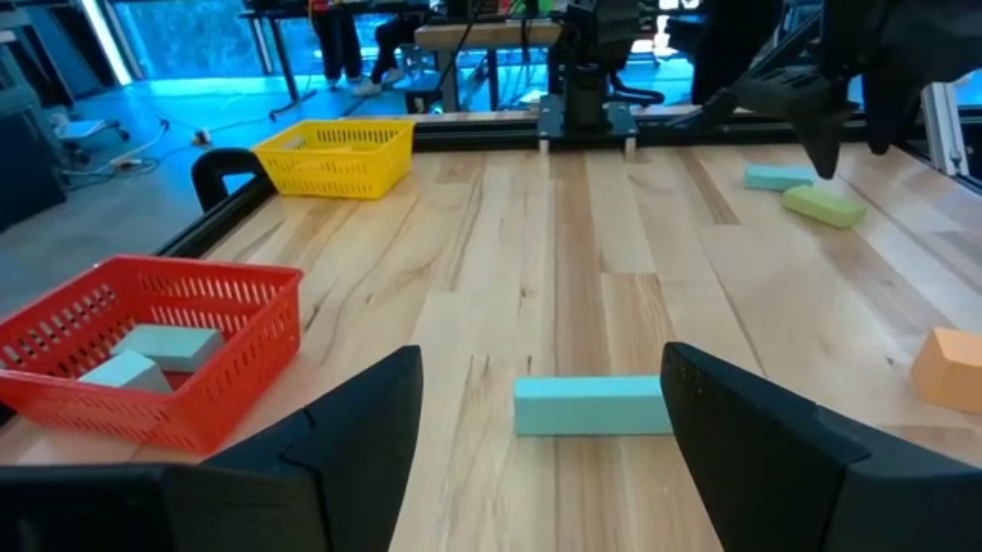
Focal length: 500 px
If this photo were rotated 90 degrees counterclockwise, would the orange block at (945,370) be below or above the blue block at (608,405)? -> Above
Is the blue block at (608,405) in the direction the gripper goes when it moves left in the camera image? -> No
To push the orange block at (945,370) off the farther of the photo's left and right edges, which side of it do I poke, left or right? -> Right
